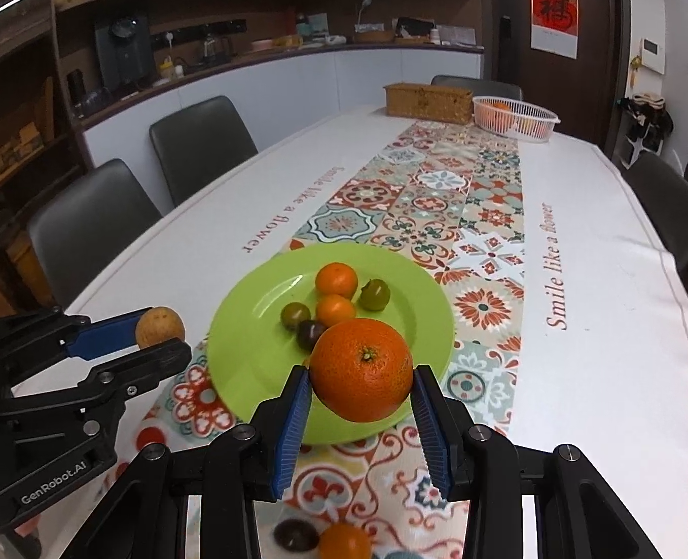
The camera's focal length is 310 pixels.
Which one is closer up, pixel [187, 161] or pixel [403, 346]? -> pixel [403, 346]
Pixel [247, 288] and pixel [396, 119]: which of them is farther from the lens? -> pixel [396, 119]
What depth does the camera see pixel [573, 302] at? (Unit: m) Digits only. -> 0.276
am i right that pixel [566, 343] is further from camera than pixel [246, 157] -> no
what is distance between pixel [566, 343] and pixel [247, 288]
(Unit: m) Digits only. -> 0.326
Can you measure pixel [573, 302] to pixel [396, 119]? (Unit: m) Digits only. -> 0.744
